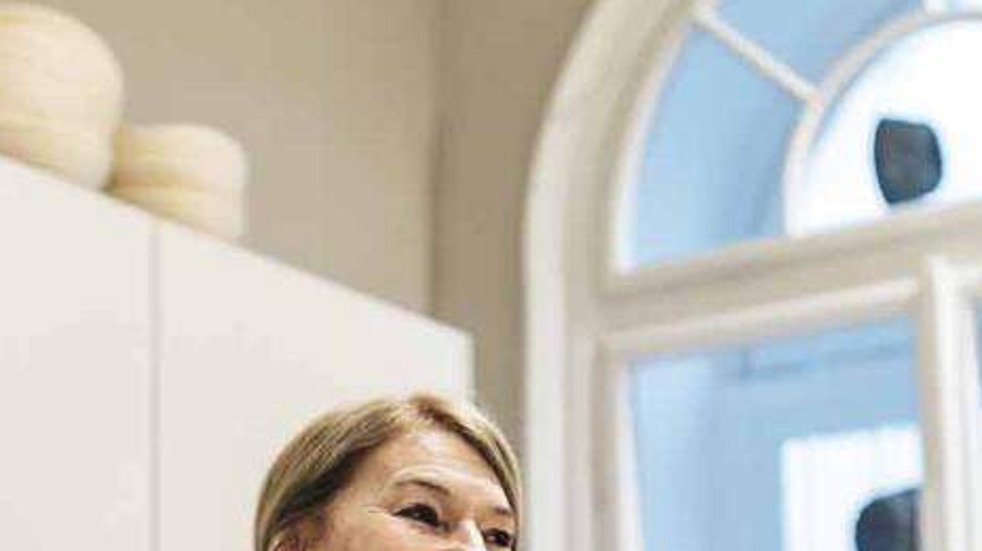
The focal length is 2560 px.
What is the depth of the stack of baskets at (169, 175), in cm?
314.1
